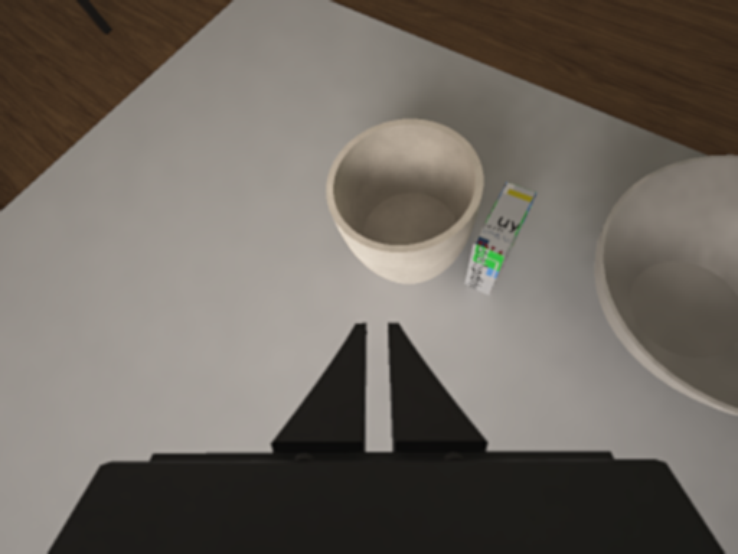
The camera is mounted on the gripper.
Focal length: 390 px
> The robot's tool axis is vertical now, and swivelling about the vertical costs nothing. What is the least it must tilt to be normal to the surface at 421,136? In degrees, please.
89°
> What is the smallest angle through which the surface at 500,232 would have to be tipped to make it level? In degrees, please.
0°
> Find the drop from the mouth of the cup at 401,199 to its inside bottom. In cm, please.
7.1 cm
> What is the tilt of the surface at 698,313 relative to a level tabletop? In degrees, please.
0°
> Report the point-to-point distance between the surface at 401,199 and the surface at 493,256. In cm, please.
11.6 cm
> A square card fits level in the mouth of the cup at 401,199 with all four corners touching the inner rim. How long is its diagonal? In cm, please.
9.0 cm
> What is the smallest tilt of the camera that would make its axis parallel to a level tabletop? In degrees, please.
67°
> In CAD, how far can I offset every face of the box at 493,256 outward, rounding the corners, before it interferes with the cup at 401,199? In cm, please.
0.7 cm
